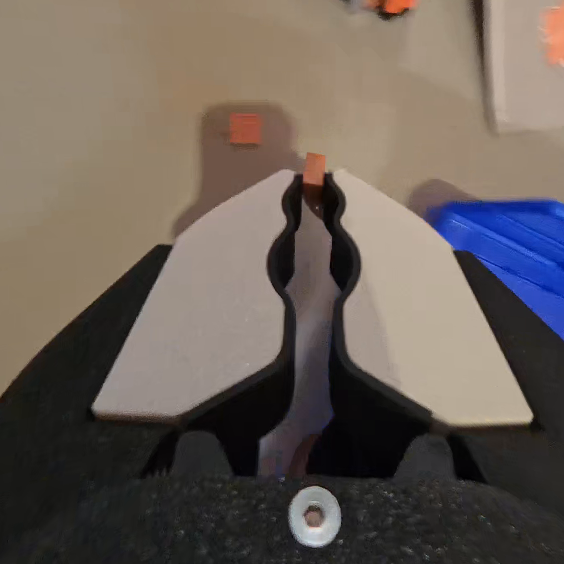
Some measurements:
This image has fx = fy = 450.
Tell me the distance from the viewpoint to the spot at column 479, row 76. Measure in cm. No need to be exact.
22 cm.
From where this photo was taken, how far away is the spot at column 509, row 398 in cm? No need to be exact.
Roughly 7 cm from the viewpoint.
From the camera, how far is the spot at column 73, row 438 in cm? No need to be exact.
7 cm.
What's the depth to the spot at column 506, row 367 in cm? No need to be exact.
Somewhere near 7 cm.
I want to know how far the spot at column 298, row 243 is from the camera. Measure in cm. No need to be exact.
It's about 24 cm away.
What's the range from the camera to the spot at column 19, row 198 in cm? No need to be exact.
Depth: 23 cm.
